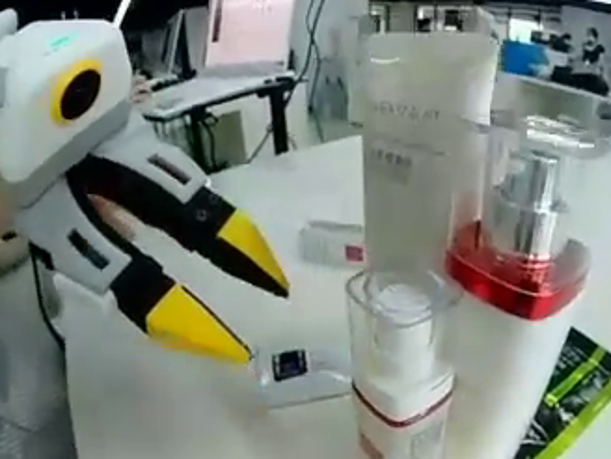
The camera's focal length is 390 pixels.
What distance is pixel x=177, y=159 from the camera at?
Answer: 20.0 cm.
How far does the green packet at x=569, y=398 sit from the larger pump bottle at x=515, y=333?
Answer: 14.7 cm.
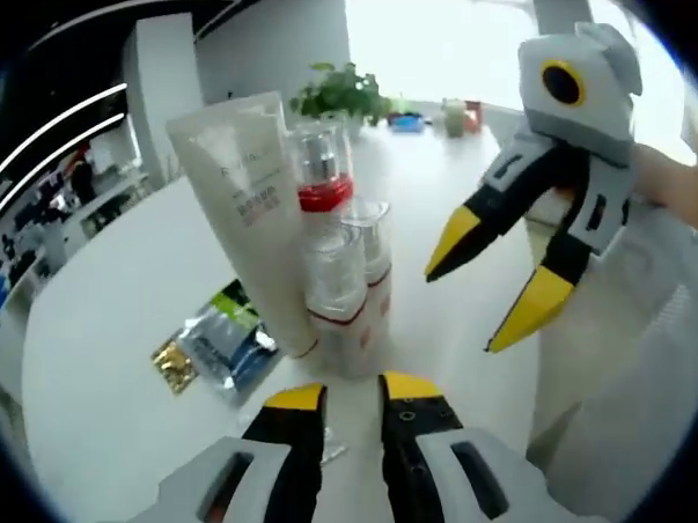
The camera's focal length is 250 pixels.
What distance is pixel x=351, y=75 from the camera at?
Answer: 76.6 cm.
How far does the tall white tube at x=248, y=207 sit from the red collar at x=324, y=188?
Answer: 5.2 cm.
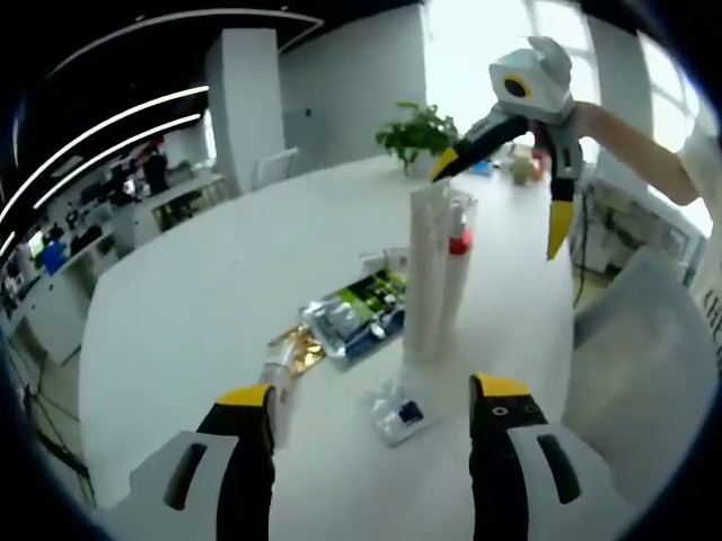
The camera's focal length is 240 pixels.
What distance is the round white table at x=191, y=328 from the camera at?
Answer: 30.0 cm.
How far does the tall white tube at x=426, y=272 sit from the round white table at x=191, y=328?
Answer: 35.8 cm.
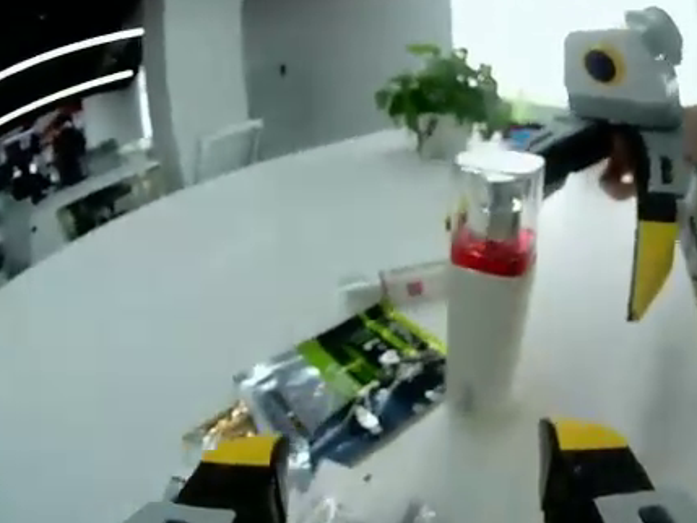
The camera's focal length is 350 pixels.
What distance is the white bottle at x=489, y=304 from the camera at?
Answer: 15.1 cm.
How far does pixel x=390, y=301 sit from the white bottle at x=489, y=304?
Answer: 17.8 cm.
